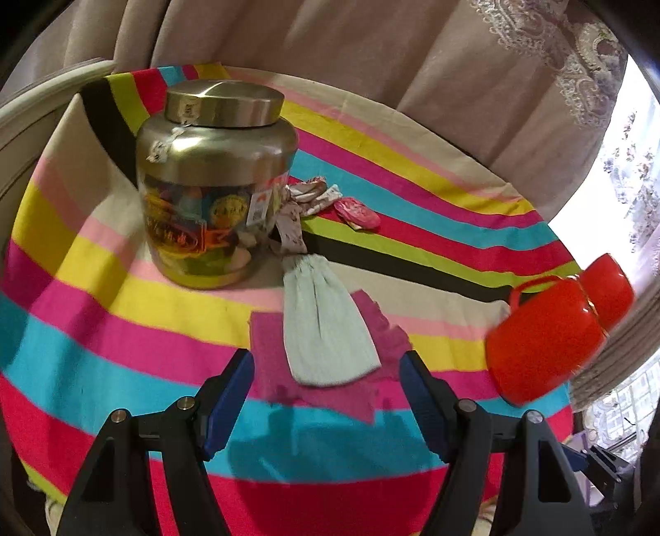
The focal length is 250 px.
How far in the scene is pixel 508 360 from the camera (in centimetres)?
25.1

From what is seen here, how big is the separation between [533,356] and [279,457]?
0.956 ft

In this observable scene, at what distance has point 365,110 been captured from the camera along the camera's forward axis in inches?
15.54

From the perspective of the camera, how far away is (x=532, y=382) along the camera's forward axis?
0.218 meters

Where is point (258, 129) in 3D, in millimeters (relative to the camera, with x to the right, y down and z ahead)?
(-46, -108, 149)

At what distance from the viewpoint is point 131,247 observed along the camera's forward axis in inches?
7.90

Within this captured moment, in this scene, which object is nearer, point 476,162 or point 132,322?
point 132,322

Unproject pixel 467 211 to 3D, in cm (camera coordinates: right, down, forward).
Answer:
(33.5, -17.1, 51.6)

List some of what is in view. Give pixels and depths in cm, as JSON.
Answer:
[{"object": "pale green sock", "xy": [328, 330], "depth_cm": 22.0}, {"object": "magenta cloth", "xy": [272, 351], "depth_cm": 18.9}, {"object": "striped tablecloth", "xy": [124, 322], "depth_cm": 17.0}, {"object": "pink sock", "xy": [357, 212], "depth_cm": 36.1}, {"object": "brass lid", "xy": [225, 105], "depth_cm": 12.1}]

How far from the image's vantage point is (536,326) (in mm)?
224

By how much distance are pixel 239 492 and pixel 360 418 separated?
11.7 cm

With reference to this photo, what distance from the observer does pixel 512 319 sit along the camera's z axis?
0.895 feet

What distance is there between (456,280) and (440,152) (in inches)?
11.12

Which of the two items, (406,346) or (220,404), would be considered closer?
(220,404)

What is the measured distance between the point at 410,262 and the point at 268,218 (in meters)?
0.239

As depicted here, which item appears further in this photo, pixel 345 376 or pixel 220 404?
pixel 345 376

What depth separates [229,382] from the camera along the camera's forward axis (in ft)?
0.280

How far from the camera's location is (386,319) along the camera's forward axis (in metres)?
0.260
